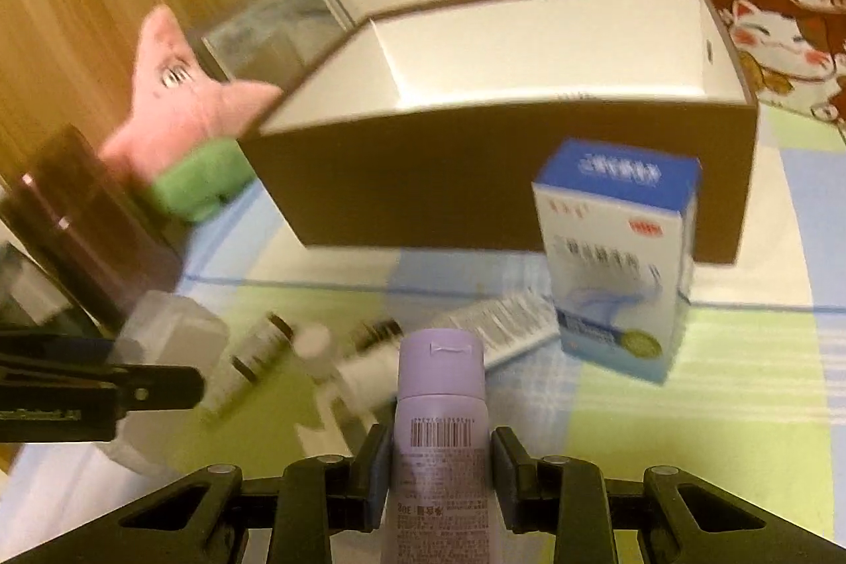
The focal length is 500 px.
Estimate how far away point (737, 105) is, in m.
0.193
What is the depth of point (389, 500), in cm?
12.1
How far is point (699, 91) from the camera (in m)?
0.398
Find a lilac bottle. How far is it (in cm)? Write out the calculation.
Position in the image: (440, 431)
Endpoints: (393, 451), (489, 451)
Span in the image = 489 − 393 = 96 px
Actual span ≈ 2.5 cm
Depth = focal length × actual span / span in the image = 500 × 2.5 / 96 = 13.0 cm
